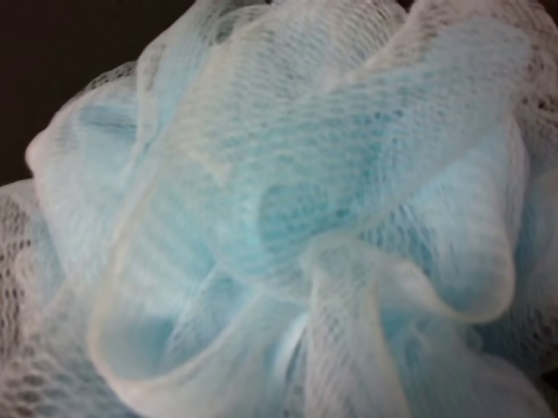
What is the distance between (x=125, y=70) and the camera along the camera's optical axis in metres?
0.162

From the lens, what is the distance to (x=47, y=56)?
16.3cm

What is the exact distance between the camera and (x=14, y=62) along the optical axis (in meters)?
0.163

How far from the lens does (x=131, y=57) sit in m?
0.162

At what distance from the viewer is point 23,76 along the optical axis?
16.4 centimetres

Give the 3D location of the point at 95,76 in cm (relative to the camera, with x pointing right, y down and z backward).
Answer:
(-5.6, -4.0, -16.4)

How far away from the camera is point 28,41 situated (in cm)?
16.1

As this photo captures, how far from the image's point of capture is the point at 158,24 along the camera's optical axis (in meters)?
0.159

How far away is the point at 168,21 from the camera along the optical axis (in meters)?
0.159

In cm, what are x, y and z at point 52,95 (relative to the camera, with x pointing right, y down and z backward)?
(-7.0, -3.4, -16.6)

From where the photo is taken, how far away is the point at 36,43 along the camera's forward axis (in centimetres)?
16.2
